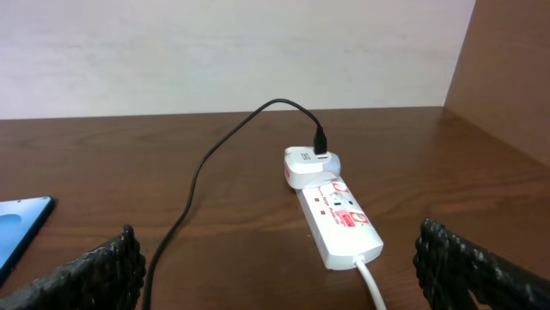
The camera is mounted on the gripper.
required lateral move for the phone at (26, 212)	left
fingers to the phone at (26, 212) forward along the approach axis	7.6 inches
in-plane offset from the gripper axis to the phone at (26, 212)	left 11.5 inches / down 5.0 inches
